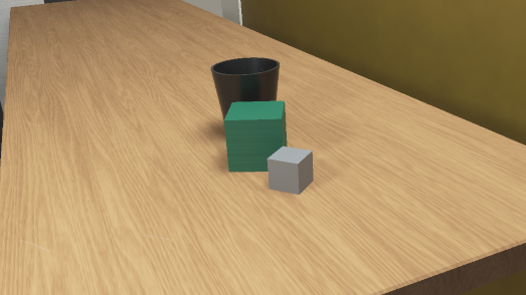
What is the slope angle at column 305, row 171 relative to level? around 90 deg
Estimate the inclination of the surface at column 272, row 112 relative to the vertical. around 90 deg
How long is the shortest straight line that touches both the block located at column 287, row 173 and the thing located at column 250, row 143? around 1 cm
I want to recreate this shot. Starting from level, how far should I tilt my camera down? around 23 deg
